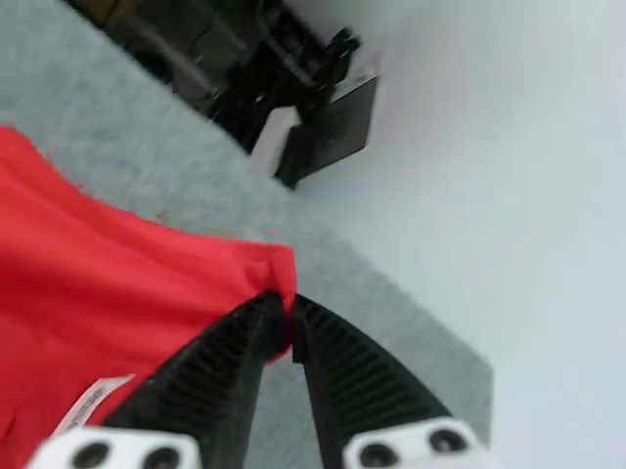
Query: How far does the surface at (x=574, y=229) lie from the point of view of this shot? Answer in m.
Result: Depth: 0.478 m.
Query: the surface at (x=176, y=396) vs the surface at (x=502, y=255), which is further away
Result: The surface at (x=502, y=255) is further.
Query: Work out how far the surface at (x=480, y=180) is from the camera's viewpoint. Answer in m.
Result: Roughly 0.601 m.
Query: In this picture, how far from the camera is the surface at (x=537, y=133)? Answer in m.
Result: Its depth is about 0.571 m.
